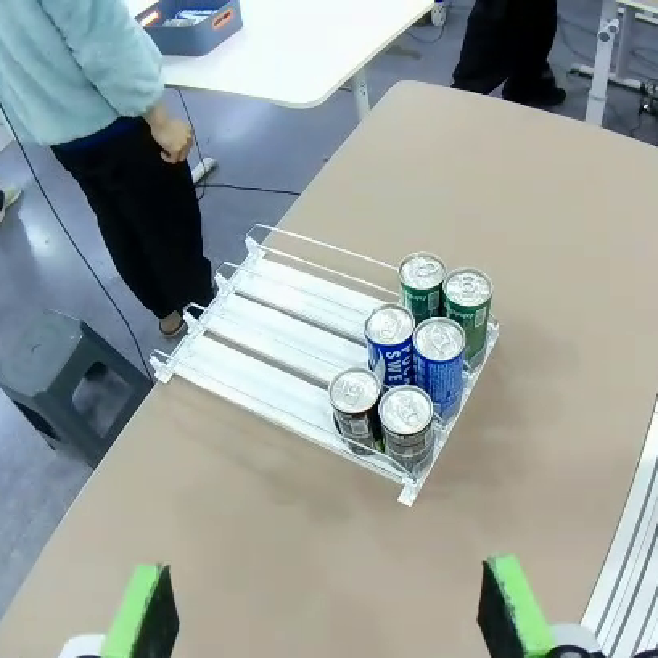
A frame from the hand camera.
Which way the rack at column 282, row 325 moves to reach the dark can at column 388, row 325, left or right in the image: right.
Relative to the blue can at column 440, row 338, the rack at column 282, row 325 is on the left in the image.
